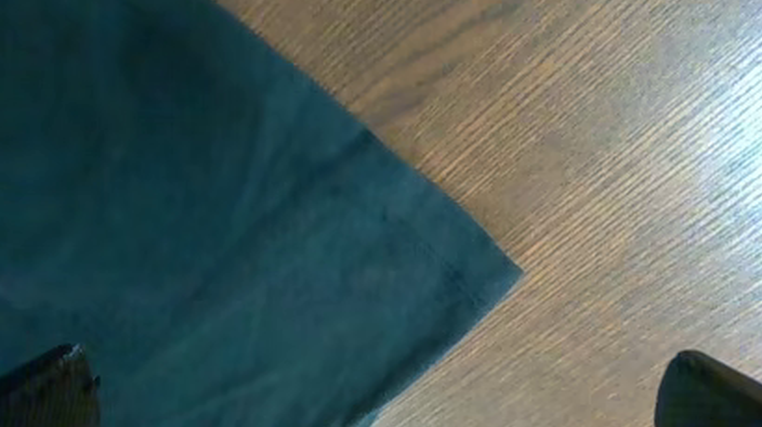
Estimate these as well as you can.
left shift needed to align gripper with the fabric at (x=82, y=179)?

Yep.

Along the approach axis, how far is the fabric at (x=82, y=179) ahead of the jaws? Round it.

Roughly 17 cm.

